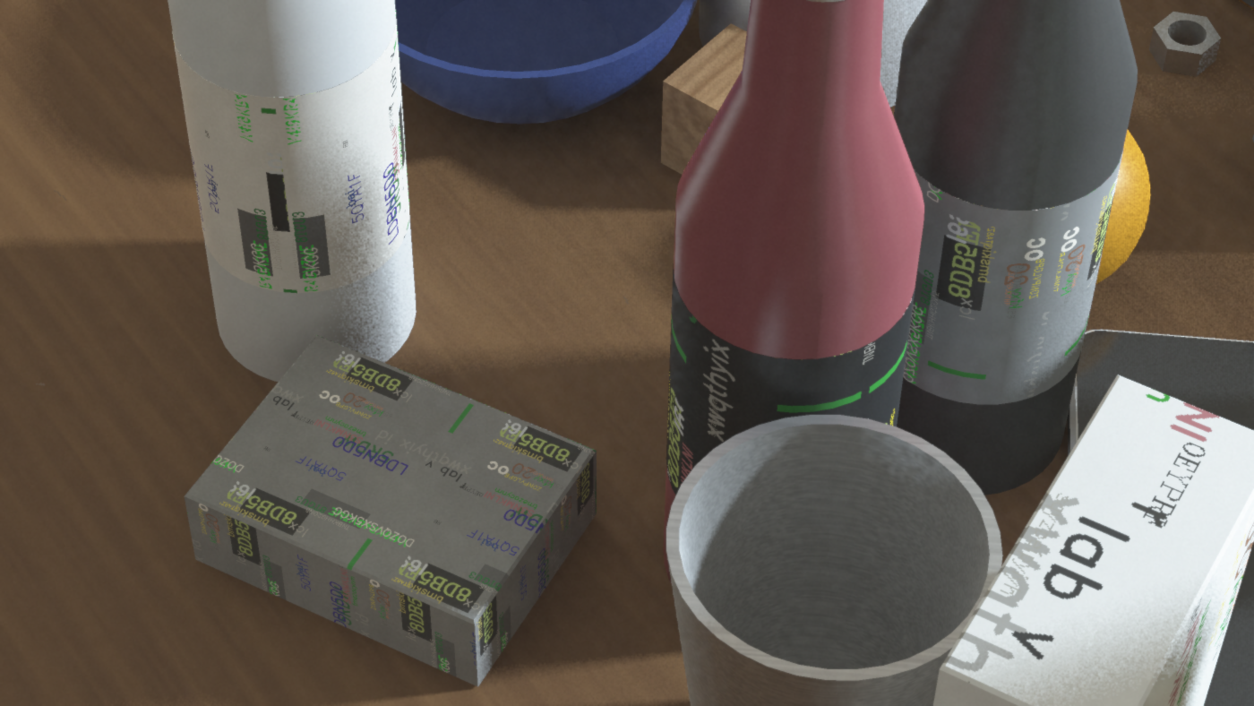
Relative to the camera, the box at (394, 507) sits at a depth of 71.2 cm.
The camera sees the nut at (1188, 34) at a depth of 88.3 cm.
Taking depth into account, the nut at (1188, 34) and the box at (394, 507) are 33.7 cm apart.
